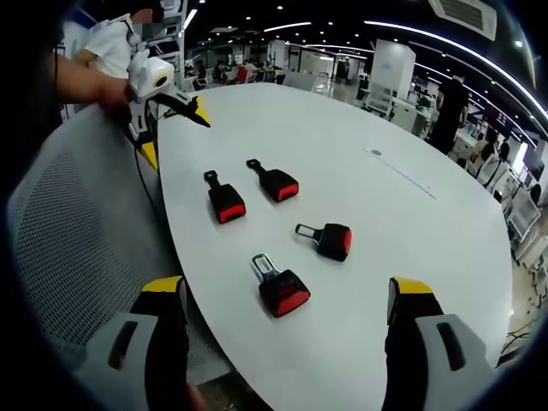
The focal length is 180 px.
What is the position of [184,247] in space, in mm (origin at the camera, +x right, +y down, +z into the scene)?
(-153, 65, 258)

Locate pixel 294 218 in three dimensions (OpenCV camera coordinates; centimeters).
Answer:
(2.5, 2.2, 32.5)

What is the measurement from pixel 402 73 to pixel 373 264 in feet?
17.477

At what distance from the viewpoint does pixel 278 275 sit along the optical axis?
222 mm

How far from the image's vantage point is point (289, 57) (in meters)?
3.868

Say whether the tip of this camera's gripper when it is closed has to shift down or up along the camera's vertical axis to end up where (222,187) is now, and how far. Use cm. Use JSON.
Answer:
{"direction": "up", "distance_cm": 9.7}

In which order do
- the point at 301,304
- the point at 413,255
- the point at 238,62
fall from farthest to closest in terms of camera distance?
the point at 238,62
the point at 413,255
the point at 301,304

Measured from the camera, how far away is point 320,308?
0.210m

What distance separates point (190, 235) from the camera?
0.277 m

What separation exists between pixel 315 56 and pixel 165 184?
18.825 feet

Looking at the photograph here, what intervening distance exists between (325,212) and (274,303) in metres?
0.205

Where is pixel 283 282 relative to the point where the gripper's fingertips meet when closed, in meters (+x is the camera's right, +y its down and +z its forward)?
(0.001, 0.032, 0.085)

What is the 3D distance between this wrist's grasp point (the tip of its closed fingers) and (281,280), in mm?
93

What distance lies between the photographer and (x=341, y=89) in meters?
4.114

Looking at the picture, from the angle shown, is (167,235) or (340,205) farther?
(340,205)

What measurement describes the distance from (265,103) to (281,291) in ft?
3.406

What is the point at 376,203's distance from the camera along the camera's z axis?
383mm

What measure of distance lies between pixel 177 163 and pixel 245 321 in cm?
42.5

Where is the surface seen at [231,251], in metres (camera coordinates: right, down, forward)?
(-0.074, 0.068, 0.264)

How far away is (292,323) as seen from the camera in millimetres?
193

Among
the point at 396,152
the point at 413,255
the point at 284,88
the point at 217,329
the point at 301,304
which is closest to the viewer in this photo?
the point at 217,329

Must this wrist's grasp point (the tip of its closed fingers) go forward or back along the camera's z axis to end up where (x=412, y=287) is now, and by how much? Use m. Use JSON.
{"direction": "back", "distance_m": 0.048}

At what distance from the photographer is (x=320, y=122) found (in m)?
0.772

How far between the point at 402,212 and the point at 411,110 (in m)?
4.069

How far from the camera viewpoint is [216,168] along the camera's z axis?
0.425 m

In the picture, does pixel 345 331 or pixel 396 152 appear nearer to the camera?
pixel 345 331

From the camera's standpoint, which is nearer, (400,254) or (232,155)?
(400,254)
